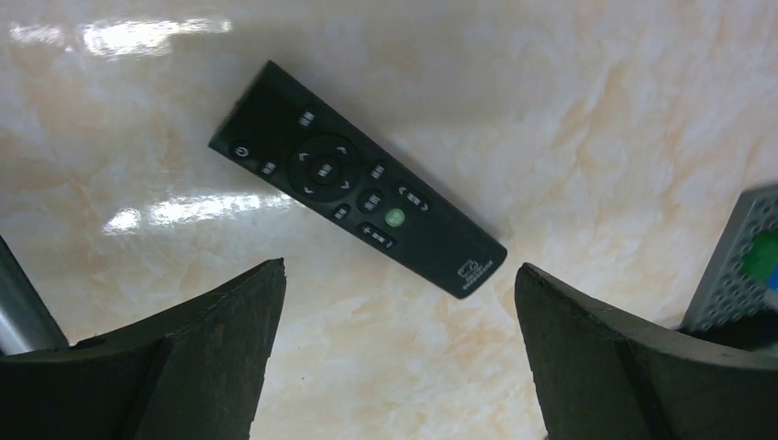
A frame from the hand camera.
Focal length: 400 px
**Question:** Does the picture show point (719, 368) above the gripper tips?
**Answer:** No.

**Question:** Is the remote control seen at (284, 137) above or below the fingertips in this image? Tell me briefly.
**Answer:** The remote control seen at (284, 137) appears above the fingertips in the image.

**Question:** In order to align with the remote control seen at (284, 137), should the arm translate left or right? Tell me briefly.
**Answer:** Left, judging by the image.

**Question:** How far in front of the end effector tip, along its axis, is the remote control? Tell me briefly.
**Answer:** Around 3.9 cm to go.

